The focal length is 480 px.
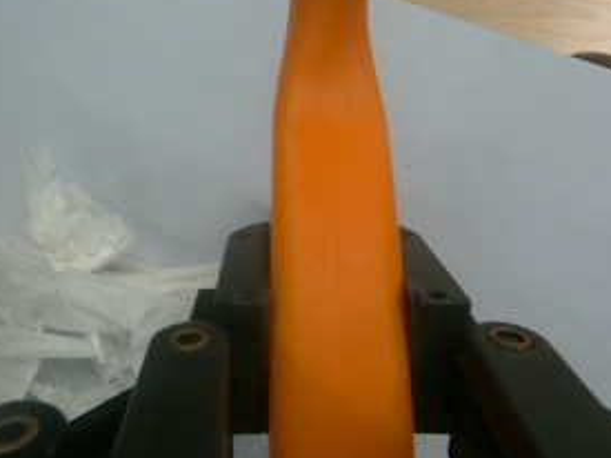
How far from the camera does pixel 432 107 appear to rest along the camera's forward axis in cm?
21.9

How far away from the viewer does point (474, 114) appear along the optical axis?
21.7cm

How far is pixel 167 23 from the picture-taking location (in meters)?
0.248

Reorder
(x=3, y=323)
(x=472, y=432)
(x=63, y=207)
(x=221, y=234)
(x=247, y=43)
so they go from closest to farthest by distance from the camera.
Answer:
(x=472, y=432) → (x=3, y=323) → (x=63, y=207) → (x=221, y=234) → (x=247, y=43)

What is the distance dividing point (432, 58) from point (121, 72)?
15.0cm

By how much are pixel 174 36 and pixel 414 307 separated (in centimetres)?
21.5

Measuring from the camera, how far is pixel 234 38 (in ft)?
0.796

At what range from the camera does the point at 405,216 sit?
0.189m

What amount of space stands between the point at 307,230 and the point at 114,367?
0.289 ft

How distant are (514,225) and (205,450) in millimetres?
165

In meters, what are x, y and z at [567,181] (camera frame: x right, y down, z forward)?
(0.104, -0.019, 0.198)

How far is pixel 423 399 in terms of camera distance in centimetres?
8.0

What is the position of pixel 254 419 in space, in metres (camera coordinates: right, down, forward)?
(-0.008, 0.031, 0.078)

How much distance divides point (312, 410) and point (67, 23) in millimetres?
254

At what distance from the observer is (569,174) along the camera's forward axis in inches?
7.87

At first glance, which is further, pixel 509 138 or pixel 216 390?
pixel 509 138

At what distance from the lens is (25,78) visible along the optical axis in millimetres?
226

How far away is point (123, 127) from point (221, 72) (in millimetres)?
54

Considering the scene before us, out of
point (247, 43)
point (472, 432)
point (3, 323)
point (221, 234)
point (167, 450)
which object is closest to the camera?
point (167, 450)

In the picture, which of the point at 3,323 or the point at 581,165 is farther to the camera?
the point at 581,165

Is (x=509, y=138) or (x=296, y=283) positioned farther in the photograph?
(x=509, y=138)

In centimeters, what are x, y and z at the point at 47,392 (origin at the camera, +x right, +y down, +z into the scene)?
(-7.3, 4.6, 13.1)

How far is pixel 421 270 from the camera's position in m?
0.088
